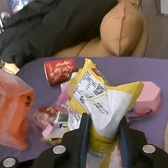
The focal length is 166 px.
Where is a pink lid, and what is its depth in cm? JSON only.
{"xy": [147, 100], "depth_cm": 28.9}
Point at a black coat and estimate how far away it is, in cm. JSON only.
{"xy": [59, 17], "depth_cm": 69.3}
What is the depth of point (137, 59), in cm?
47.6
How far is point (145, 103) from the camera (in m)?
0.292
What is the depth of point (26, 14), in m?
0.785
